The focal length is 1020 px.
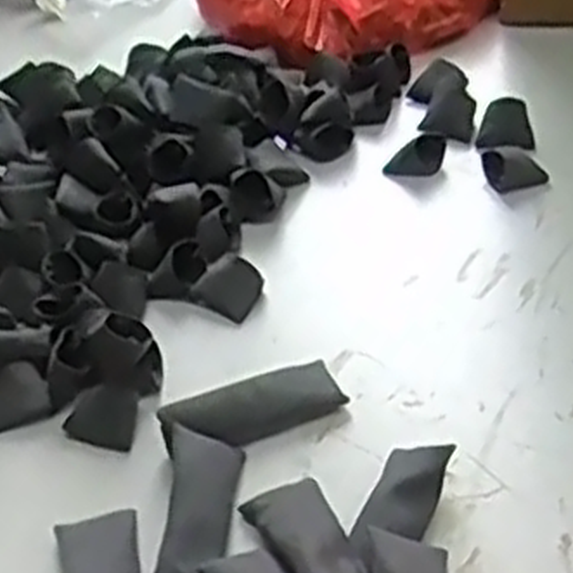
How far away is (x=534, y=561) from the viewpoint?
500 mm

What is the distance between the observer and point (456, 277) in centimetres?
67.9

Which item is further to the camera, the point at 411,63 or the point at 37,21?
the point at 37,21

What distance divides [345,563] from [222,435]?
0.412 ft

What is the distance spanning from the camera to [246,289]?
26.97 inches

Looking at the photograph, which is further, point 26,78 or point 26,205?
point 26,78

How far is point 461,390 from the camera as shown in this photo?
597 millimetres

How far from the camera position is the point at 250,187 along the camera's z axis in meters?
0.743

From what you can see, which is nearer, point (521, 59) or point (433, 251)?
point (433, 251)

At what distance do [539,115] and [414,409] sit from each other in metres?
0.309

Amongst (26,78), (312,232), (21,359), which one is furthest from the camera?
(26,78)

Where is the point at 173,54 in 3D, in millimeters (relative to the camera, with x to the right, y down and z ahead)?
(-89, -186, 872)

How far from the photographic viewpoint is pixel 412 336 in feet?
2.100

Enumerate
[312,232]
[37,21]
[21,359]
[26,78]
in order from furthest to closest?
[37,21] → [26,78] → [312,232] → [21,359]

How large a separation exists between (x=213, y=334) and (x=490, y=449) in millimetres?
206

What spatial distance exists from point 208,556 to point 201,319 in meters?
0.207

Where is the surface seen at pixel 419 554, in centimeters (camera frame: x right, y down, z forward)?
(6.5, 13.2, 49.2)

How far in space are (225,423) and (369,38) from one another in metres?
0.421

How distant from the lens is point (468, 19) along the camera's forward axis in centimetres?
90.6

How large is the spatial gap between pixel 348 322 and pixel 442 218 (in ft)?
0.415

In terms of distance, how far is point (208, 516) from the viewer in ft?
1.752

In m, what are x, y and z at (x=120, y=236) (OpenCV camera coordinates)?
(-0.111, -0.032, 0.714)

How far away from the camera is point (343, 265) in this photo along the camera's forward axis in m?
0.706
